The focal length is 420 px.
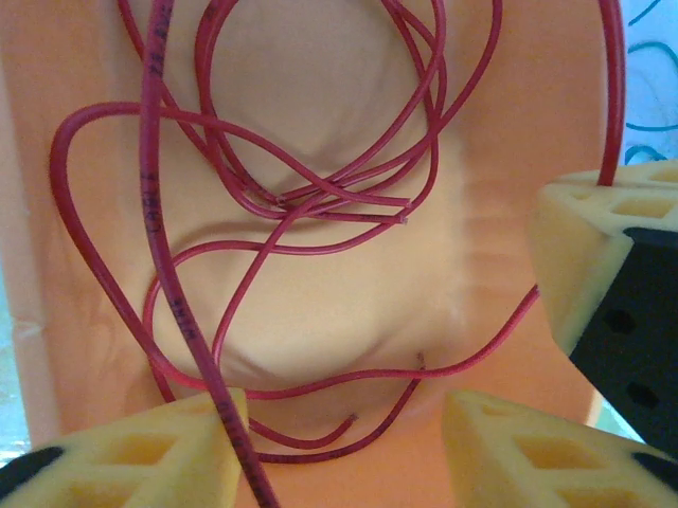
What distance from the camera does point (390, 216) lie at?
6.67 inches

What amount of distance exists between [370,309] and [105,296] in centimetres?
9.8

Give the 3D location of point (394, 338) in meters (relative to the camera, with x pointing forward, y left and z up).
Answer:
(0.180, -0.024, -0.037)

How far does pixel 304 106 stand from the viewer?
15.6cm

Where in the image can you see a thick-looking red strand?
(154, 191)

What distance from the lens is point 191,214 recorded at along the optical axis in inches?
5.69

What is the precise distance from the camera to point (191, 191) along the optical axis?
14.4 cm

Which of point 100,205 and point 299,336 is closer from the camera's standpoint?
point 100,205

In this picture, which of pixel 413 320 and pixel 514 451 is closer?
pixel 514 451

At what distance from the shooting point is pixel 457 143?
0.179m

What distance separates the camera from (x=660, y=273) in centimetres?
7.3

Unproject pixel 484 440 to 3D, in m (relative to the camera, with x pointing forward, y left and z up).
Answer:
(0.069, -0.024, -0.031)

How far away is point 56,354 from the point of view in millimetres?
83

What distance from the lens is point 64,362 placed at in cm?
8.5

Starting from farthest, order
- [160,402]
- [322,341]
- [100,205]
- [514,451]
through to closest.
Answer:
[322,341], [160,402], [100,205], [514,451]

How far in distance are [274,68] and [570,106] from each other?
103mm

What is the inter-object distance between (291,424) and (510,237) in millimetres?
115

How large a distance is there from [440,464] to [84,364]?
126 millimetres
